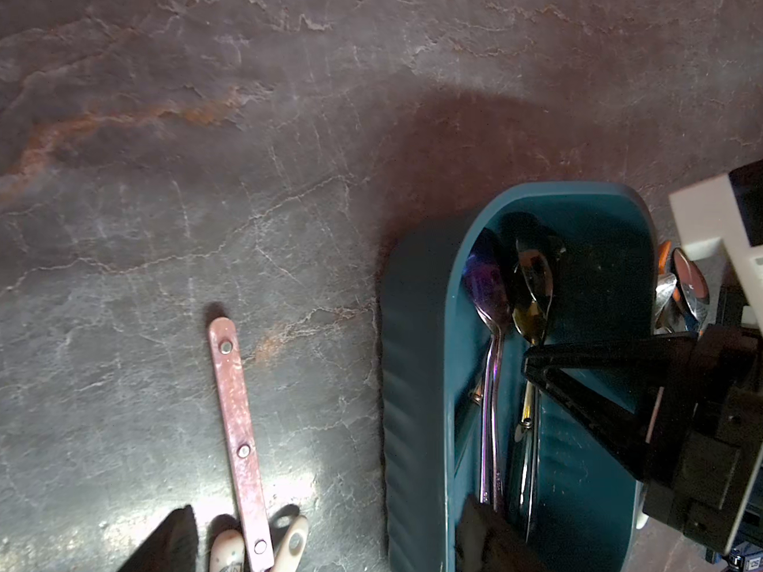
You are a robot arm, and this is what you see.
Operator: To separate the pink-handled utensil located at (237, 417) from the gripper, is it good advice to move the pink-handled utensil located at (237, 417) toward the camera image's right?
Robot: no
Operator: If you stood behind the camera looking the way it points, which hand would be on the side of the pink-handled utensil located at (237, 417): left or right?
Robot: left
